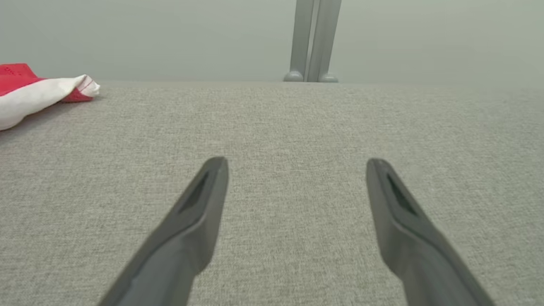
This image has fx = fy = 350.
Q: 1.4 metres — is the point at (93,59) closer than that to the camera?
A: Yes.
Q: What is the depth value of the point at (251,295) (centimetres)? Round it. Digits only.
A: 17
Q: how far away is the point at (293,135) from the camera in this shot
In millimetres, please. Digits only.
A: 273
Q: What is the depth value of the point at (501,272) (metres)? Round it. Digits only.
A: 0.18
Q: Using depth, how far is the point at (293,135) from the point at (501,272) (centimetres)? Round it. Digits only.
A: 16
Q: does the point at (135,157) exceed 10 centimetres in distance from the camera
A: Yes.
